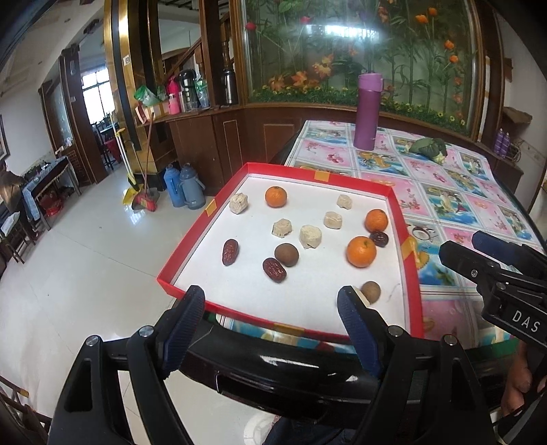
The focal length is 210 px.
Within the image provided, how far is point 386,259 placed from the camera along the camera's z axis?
0.234 metres

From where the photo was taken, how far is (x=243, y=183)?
360mm

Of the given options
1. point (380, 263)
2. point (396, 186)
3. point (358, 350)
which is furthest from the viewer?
point (396, 186)

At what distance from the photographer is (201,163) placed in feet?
5.180

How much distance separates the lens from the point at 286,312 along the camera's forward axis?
19.1 cm

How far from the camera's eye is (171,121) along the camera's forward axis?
136.0 centimetres

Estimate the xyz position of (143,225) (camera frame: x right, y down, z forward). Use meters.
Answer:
(-1.095, -0.057, 1.577)

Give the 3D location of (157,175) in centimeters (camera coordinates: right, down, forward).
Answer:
(-113.2, -55.6, 183.0)

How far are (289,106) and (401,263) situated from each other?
135.3cm

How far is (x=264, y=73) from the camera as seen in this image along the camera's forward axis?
120.2cm

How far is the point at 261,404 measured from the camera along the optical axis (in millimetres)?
145

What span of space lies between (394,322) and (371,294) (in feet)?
0.142

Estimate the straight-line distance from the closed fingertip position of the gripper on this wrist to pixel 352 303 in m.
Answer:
0.055

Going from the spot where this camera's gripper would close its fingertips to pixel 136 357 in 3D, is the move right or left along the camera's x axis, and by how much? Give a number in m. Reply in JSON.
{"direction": "left", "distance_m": 0.047}

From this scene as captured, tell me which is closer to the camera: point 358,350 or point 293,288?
point 358,350

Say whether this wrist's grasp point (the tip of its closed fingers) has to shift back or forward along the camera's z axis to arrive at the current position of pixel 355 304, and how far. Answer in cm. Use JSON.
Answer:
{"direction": "back", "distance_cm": 4.0}

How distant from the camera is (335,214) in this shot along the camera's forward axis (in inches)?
10.76

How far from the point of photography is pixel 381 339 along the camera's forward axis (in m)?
0.066

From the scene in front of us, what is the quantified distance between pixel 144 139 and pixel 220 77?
0.914 metres

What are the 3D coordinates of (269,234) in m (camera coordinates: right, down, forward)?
(-0.002, 0.004, 0.265)

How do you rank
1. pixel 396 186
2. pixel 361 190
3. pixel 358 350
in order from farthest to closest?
pixel 396 186 → pixel 361 190 → pixel 358 350

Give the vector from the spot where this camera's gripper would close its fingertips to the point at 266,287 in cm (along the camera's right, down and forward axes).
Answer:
(-0.5, 2.2, 8.1)

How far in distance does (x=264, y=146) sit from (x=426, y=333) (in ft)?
5.153

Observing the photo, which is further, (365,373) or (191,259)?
(191,259)

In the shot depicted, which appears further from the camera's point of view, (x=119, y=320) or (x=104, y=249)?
(x=104, y=249)

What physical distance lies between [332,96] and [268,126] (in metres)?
0.513

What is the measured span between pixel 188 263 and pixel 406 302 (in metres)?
0.252
